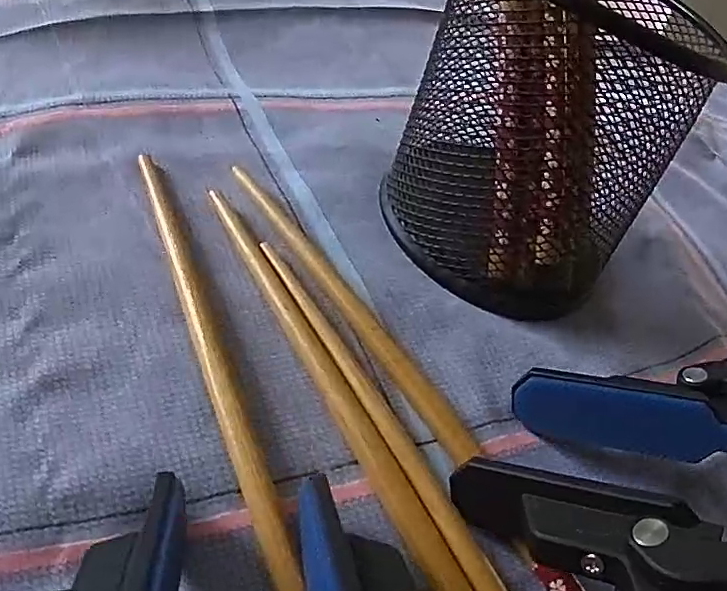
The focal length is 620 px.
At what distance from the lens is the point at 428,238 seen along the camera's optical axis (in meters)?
0.183

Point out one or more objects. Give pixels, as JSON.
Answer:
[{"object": "black mesh holder", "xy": [544, 132]}]

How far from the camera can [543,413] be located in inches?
5.95

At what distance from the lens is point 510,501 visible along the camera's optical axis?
122mm

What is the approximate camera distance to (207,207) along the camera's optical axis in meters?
0.179

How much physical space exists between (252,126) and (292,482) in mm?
133

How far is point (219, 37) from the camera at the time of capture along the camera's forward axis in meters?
0.243

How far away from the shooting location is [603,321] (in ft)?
0.633

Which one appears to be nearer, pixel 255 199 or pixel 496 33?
pixel 496 33

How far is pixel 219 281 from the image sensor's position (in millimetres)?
161

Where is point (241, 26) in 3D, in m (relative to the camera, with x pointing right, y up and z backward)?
(-0.049, 0.120, -0.252)

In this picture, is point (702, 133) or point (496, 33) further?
point (702, 133)

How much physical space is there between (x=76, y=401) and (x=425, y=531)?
83 mm

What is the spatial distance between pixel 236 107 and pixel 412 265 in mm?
90

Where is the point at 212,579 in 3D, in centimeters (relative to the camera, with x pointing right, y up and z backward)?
(-2.8, -5.6, -11.0)

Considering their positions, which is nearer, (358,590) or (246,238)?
(358,590)

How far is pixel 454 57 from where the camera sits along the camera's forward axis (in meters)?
0.156
